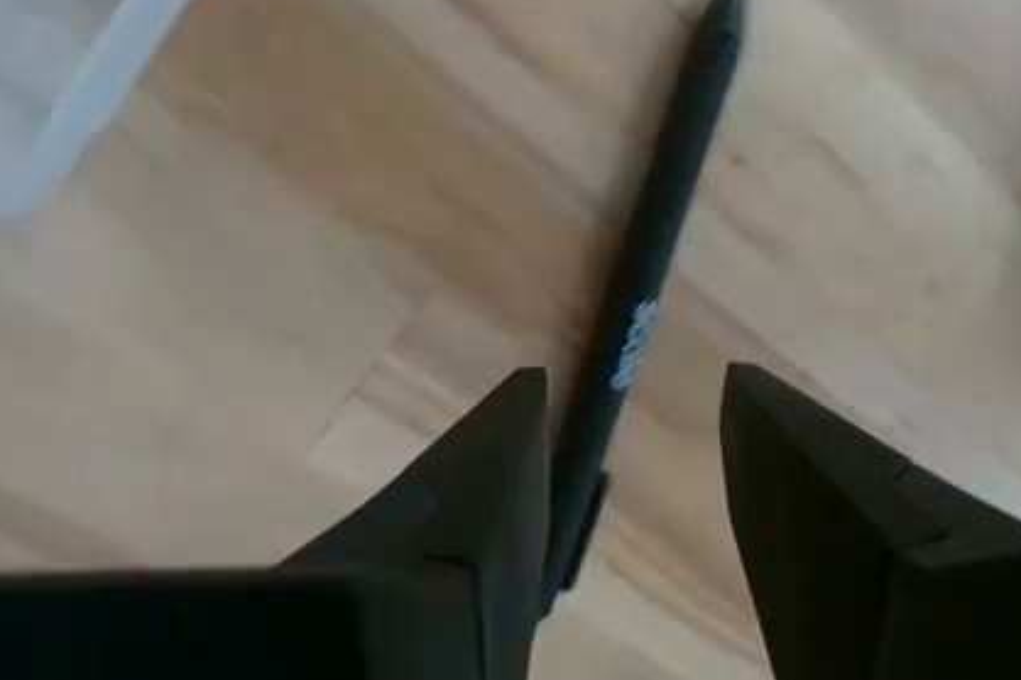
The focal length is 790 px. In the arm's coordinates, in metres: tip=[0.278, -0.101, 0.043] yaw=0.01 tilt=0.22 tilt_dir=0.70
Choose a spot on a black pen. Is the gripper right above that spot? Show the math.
Black pen: pixel (630, 304)
Where the gripper would land: (562, 293)
Offset right in the image ≈ 0.013 m
Offset up in the image ≈ -0.002 m
Image right, in the arm's axes = (cos(yaw), sin(yaw)) = (cos(0.01), sin(0.01)) = (1.000, 0.010)
Image up, in the arm's axes = (-sin(yaw), cos(yaw)) = (-0.010, 1.000)
Move = offset right · image right + offset up · image up = 0.013 · (1.000, 0.010) + (-0.002) · (-0.010, 1.000) = (0.013, -0.002) m
Goal = tip + move = (0.278, -0.101) + (0.013, -0.002) = (0.291, -0.103) m
Length of the move = √(0.013² + (-0.002)²) = 0.013 m
Lined up (within 0.02 m)? 0.013 < 0.02, so yes
